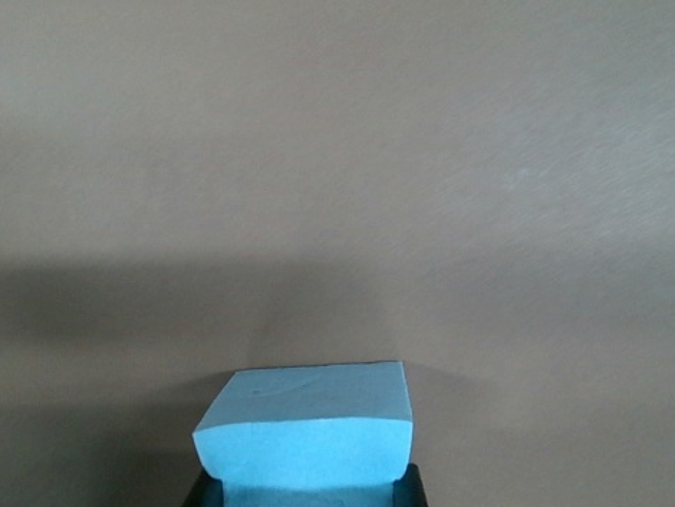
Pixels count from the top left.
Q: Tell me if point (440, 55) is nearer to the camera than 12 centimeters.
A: No
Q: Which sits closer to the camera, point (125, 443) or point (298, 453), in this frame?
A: point (298, 453)
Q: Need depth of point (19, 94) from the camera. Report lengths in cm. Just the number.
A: 20.3
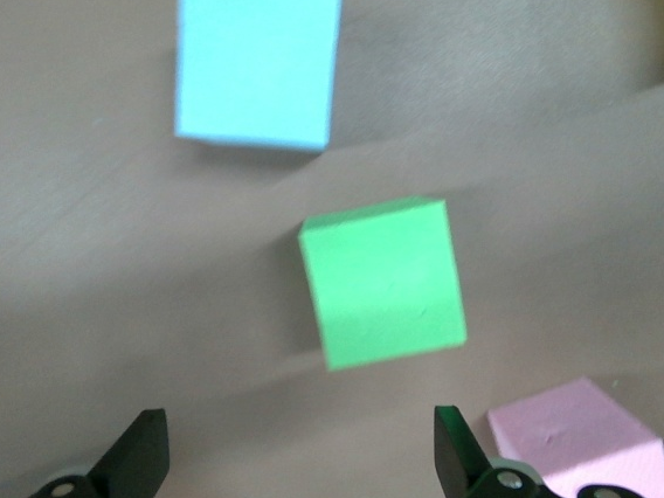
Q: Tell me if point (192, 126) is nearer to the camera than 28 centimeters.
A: Yes
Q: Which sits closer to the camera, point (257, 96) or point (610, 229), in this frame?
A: point (257, 96)
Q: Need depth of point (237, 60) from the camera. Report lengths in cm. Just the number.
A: 17.3
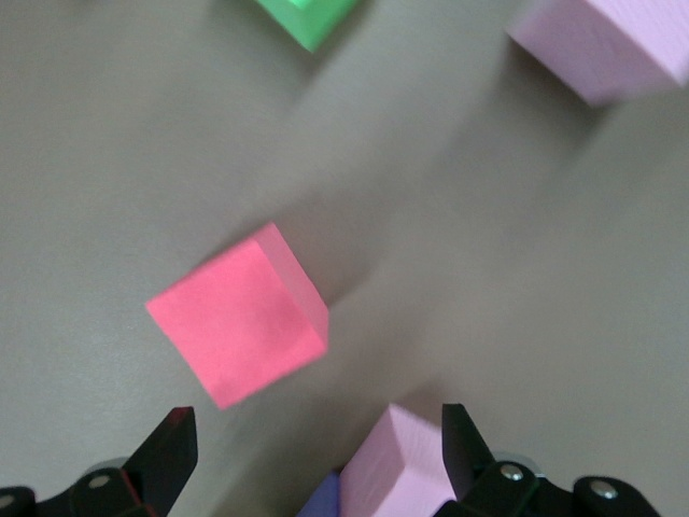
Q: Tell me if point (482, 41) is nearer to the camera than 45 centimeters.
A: Yes
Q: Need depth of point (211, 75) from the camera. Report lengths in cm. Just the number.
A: 22.0
